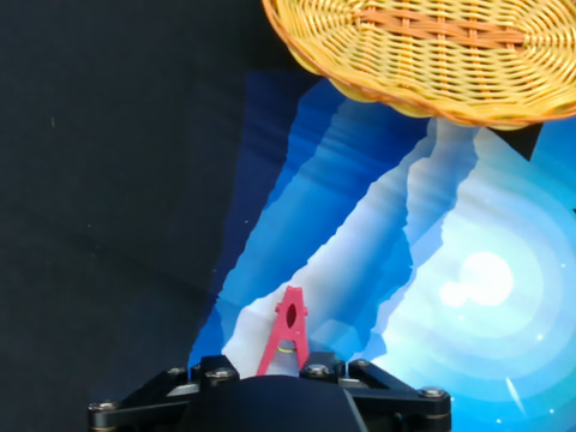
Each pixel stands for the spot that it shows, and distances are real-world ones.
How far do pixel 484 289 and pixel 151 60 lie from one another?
231 mm

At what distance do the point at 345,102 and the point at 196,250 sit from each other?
12.4cm

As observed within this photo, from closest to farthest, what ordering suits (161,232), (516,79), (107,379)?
1. (107,379)
2. (161,232)
3. (516,79)

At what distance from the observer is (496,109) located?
0.294 metres

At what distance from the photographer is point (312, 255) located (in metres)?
0.298

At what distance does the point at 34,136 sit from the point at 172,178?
0.082 m

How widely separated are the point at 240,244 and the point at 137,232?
2.23 inches

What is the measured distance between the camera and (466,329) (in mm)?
293

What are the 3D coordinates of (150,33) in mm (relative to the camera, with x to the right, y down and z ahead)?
(-83, -110, 326)

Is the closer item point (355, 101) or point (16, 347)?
point (16, 347)

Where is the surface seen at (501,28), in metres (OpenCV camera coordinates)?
(0.127, -0.112, 0.330)

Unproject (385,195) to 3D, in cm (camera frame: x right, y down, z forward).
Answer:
(5.6, -1.2, 31.0)

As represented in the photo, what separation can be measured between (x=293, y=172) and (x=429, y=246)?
8.6 cm

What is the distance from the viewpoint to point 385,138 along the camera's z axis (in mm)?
319

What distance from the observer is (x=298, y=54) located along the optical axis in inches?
11.44

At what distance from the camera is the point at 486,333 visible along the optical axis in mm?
293

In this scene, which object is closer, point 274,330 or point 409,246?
point 274,330

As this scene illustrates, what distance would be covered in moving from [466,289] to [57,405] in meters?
0.222

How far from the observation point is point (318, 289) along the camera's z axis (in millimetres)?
293

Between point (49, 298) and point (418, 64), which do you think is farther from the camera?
point (418, 64)

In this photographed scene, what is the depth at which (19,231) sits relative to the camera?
0.289m

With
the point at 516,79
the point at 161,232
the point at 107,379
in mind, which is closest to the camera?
the point at 107,379

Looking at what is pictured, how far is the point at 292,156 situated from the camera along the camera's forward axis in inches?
12.29
